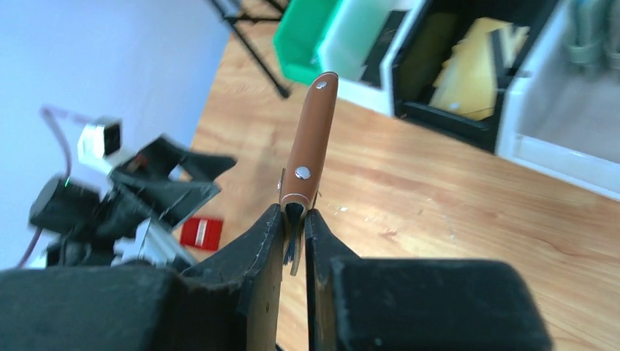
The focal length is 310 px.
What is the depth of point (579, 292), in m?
0.244
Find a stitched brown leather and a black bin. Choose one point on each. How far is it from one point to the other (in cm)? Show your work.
Stitched brown leather: at (297, 189), depth ≈ 13.6 cm
Black bin: at (420, 58), depth ≈ 33.9 cm
Gap in the image plane ≈ 18.3 cm
Depth gap = 33.9 − 13.6 = 20.3 cm
Total distance = √(gap in the image plane² + depth gap²) = √(18.3² + 20.3²) = 27.3 cm
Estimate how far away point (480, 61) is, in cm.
33.2
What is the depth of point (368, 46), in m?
0.441
